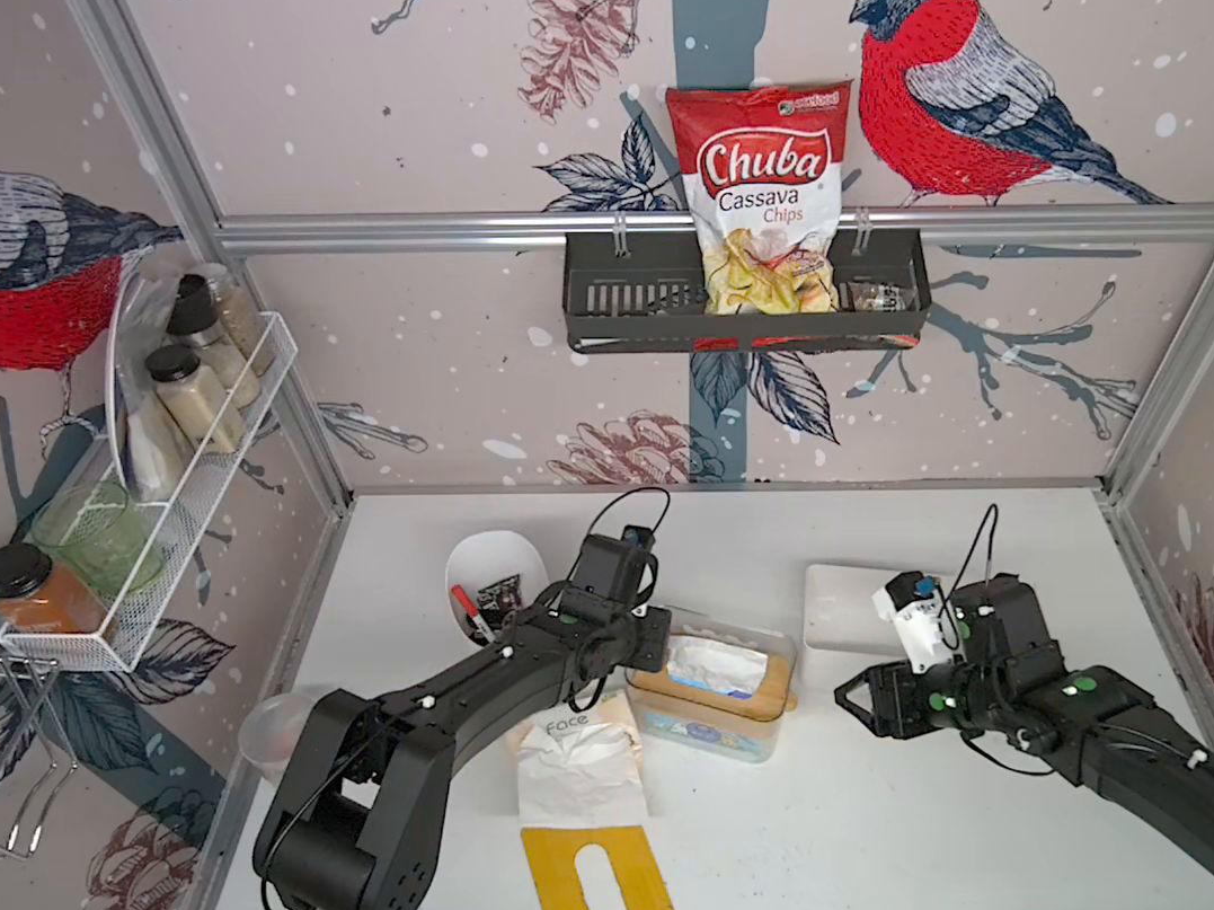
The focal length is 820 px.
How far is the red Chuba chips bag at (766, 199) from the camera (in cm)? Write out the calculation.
Edge pixels: (689, 202), (843, 196)
Real size: about 15.8 cm
Size in pixels = sqrt((843 - 689)^2 + (202 - 196)^2) = 154 px
Distance from the camera = focal length * real size / size in pixels = 820 * 15.8 / 154 = 84.1 cm
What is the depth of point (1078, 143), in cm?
91.5
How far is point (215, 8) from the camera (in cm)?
79.0
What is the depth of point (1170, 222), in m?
0.971
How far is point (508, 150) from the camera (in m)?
0.915
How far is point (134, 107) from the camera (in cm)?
82.4
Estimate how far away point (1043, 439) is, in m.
1.234
